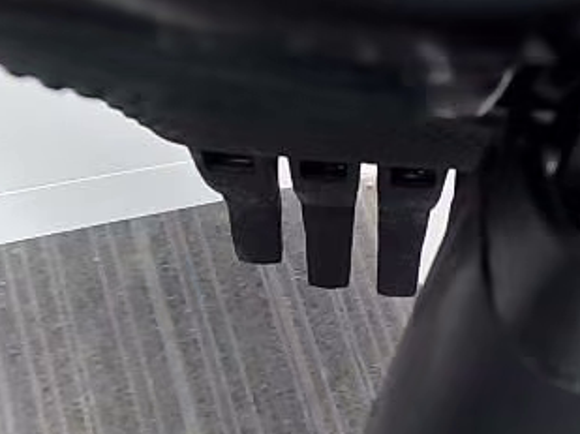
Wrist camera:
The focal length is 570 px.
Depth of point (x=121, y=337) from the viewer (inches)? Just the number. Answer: 26.9
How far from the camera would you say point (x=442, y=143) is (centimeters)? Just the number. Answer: 7.6
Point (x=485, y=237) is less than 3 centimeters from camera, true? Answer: No
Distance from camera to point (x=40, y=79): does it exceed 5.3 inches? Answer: No
